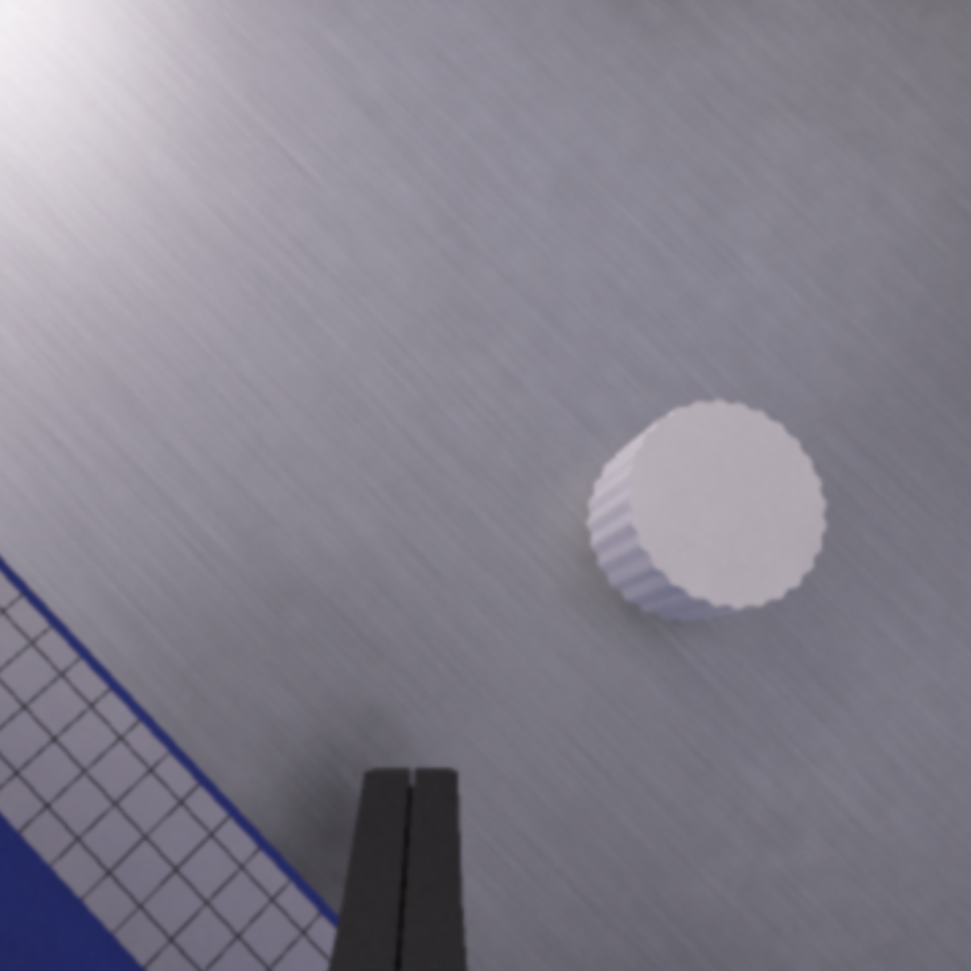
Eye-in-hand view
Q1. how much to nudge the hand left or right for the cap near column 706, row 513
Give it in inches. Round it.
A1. Right: 2 in.

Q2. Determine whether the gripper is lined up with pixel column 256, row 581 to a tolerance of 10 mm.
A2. Nope.

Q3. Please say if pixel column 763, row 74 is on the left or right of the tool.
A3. Right.

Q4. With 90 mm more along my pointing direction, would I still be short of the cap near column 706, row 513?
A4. Nope.

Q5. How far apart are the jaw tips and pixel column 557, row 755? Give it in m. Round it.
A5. 0.05 m.

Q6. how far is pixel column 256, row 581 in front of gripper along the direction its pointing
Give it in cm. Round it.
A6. 5 cm.

